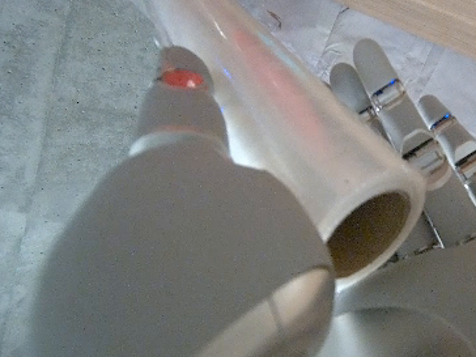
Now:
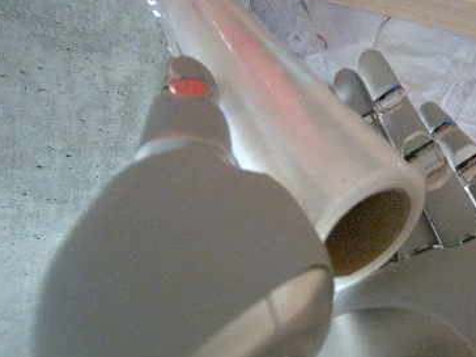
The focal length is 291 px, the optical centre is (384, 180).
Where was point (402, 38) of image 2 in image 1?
[359, 30]
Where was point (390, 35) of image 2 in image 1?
[348, 25]
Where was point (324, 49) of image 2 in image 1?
[278, 28]
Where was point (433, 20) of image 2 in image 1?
[393, 18]
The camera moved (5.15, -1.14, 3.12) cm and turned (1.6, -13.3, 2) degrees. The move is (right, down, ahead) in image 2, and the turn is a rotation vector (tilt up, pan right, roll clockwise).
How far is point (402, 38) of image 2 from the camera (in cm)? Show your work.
Match in image 1: (359, 30)
Lens distortion: small, but non-square pixels can throw off triangulation
Depth by eye ≈ 63.3 cm
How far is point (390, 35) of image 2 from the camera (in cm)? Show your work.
Match in image 1: (348, 25)
Lens distortion: small, but non-square pixels can throw off triangulation
Depth by eye ≈ 64.8 cm
